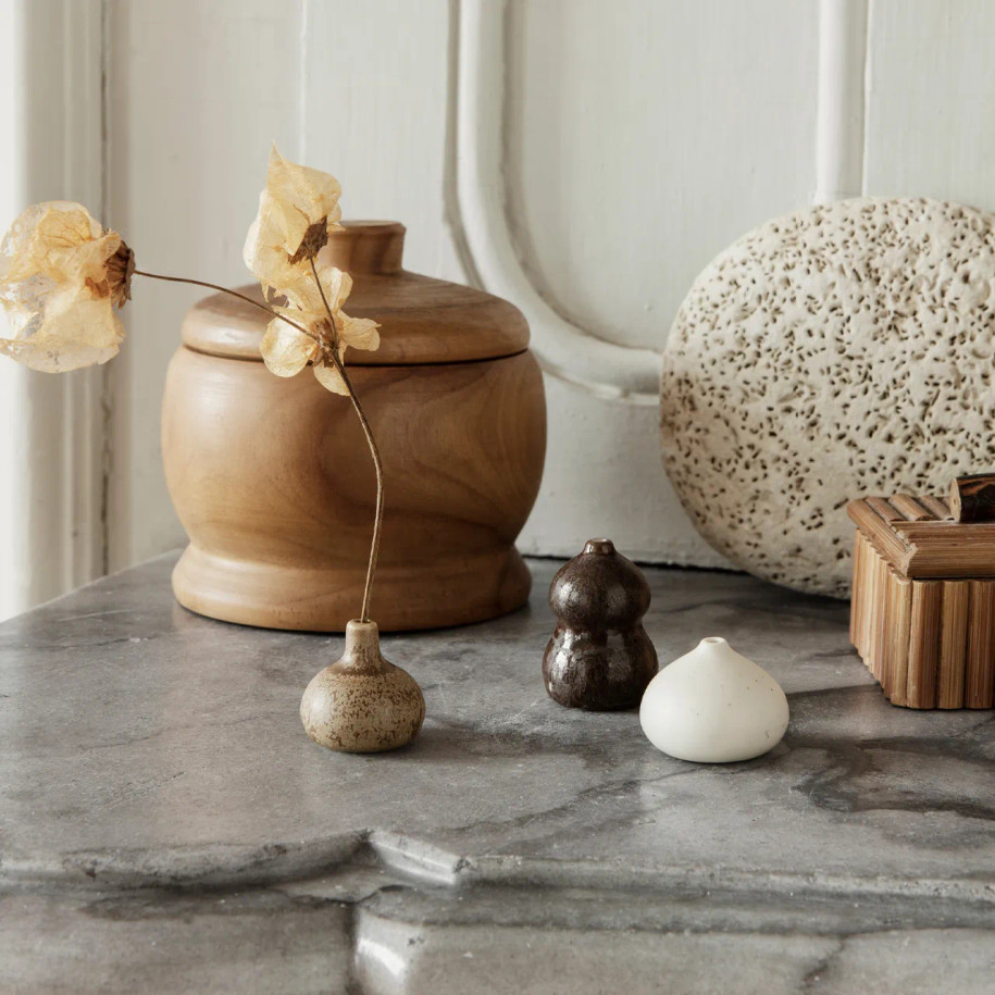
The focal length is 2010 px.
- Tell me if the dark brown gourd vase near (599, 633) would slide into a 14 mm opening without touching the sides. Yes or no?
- no
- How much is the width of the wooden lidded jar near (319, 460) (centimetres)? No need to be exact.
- ~16 cm
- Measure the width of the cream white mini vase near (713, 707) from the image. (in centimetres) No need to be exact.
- ~5 cm
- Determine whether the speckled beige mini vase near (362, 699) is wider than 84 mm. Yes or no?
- no
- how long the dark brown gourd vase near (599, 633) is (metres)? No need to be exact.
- ~0.06 m
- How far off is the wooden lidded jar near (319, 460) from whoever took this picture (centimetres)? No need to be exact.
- ~80 cm
